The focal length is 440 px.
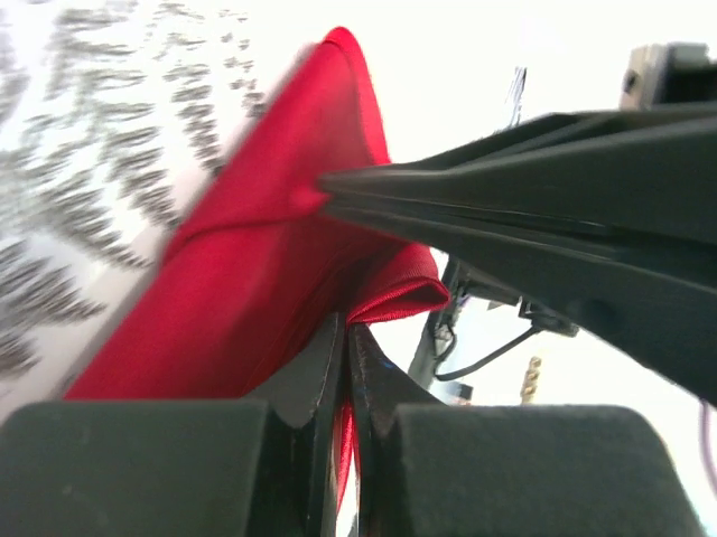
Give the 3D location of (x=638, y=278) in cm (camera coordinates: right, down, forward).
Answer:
(5.2, 0.1, 7.8)

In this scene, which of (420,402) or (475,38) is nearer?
(420,402)

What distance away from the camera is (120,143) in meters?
0.083

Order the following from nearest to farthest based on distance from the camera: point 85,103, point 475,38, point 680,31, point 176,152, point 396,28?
1. point 85,103
2. point 176,152
3. point 396,28
4. point 475,38
5. point 680,31

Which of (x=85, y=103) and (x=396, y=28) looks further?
(x=396, y=28)

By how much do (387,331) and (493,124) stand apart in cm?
30.0

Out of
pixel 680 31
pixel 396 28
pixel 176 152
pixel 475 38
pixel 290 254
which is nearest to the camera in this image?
pixel 176 152

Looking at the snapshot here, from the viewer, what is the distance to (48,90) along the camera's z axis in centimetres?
6.9

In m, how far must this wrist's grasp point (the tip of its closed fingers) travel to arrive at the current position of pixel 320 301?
0.012

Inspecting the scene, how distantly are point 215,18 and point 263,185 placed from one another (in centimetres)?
3.8

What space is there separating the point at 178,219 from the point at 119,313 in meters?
0.024

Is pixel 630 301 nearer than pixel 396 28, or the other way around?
pixel 630 301

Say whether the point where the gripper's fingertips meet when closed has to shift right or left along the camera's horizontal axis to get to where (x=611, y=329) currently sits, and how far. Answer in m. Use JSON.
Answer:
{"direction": "right", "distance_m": 0.052}

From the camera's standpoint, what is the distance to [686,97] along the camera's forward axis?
119 mm

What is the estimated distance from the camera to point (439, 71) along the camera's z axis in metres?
0.255

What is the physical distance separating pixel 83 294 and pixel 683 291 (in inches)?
4.21

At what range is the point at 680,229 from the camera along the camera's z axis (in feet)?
0.236

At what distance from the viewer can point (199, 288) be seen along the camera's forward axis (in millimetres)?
102

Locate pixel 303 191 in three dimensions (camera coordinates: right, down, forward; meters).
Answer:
(-0.013, -0.023, 0.125)

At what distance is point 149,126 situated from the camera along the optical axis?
8.7 cm

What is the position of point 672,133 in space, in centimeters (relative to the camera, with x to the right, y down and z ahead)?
(5.3, -2.3, 7.1)

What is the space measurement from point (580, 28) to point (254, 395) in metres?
0.589

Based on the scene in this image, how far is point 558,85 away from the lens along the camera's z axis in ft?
1.874

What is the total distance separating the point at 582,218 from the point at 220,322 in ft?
0.279

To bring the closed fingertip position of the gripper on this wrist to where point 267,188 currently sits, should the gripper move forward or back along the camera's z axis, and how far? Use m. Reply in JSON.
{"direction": "back", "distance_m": 0.036}

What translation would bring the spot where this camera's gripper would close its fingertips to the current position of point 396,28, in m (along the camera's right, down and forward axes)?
(0.021, -0.122, 0.036)

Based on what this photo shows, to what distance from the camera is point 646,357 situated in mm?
79
